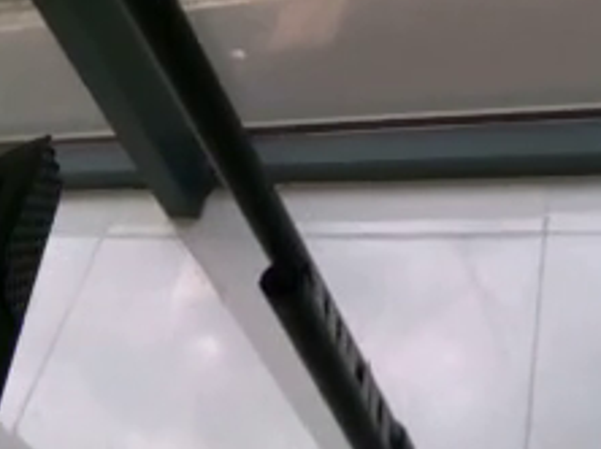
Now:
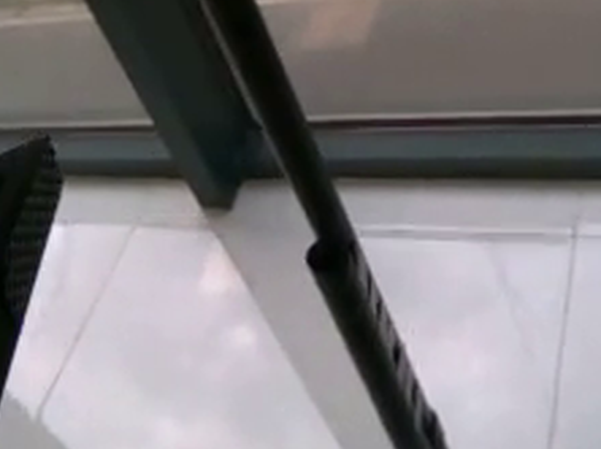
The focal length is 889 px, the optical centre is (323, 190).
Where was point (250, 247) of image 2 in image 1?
[219, 256]
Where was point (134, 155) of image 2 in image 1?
[98, 167]
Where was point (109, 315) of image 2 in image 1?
[82, 326]
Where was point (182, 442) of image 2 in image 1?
out of view
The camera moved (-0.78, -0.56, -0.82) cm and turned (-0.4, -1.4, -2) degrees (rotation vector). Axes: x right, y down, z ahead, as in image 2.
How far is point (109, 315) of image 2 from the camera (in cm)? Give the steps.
Same point in image 1: (82, 326)
Lens distortion: small
With the camera's turn undone = (82, 326) rotated by (0.4, 1.4, 2) degrees = (101, 311)
Parallax in x = 101 - 109 = -8 px, too small to triangulate
Depth by eye ≈ 104.3 cm
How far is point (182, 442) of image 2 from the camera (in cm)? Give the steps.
Same point in image 1: out of view, so can't triangulate
Depth by eye ≈ 93.0 cm
